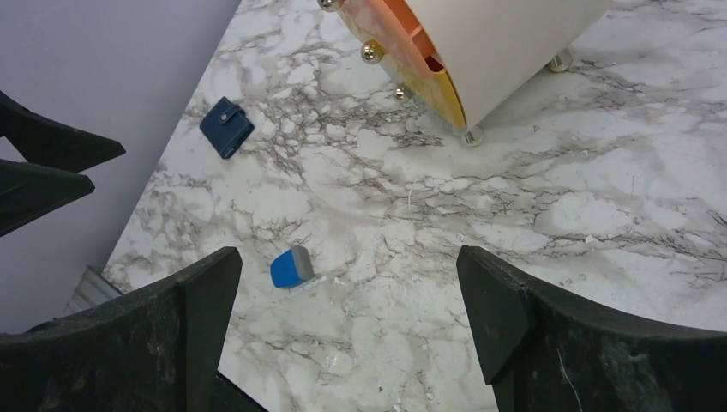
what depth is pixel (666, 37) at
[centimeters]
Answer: 37.6 cm.
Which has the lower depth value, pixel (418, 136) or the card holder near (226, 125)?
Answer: Pixel (418, 136).
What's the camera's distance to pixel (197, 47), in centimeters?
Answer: 75.8 cm.
